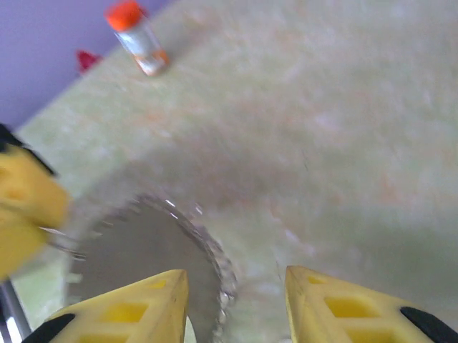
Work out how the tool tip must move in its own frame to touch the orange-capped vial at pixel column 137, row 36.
Left 14.8 centimeters, up 8.3 centimeters, forward 40.8 centimeters

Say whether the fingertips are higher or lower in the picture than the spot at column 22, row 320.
Higher

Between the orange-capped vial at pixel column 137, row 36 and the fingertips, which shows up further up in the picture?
The orange-capped vial at pixel column 137, row 36

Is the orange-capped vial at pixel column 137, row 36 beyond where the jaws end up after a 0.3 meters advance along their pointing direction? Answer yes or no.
Yes

